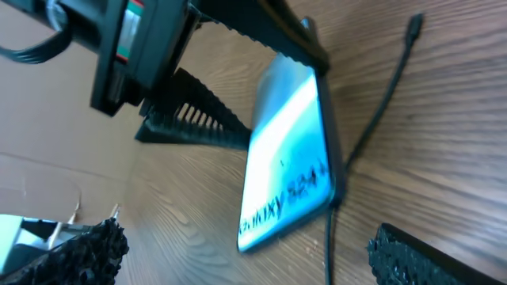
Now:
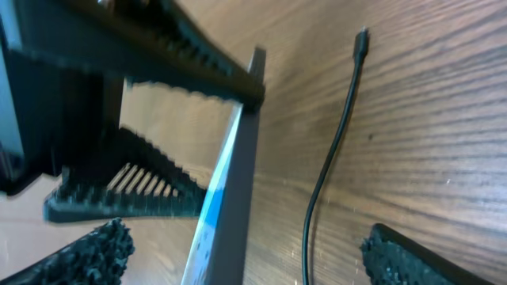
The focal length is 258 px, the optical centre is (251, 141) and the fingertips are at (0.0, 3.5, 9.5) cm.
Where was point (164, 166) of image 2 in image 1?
[218, 107]
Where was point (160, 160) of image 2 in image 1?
[214, 101]
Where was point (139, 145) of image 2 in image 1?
[196, 85]
